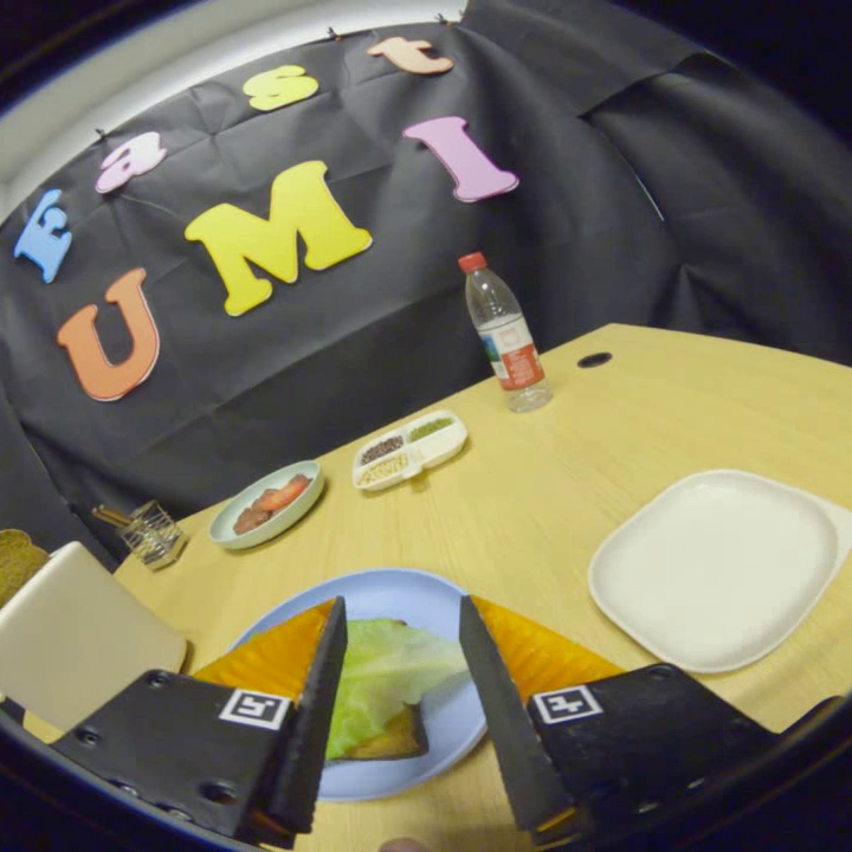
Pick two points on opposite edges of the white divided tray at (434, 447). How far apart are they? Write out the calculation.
Actual span ≈ 17.6 cm
Edge pixels: (353, 477), (463, 424)
Span in the image = √((463 - 353)² + (477 - 424)²) = 122 px
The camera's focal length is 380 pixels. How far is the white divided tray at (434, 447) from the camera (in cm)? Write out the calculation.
Distance = focal length × actual span / span in the image = 380 × 17.6 / 122 = 54.8 cm
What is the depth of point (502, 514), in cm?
32.1
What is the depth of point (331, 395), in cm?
82.4
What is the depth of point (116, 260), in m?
0.640
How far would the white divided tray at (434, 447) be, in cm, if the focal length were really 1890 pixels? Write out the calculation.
Distance = focal length × actual span / span in the image = 1890 × 17.6 / 122 = 272.7 cm
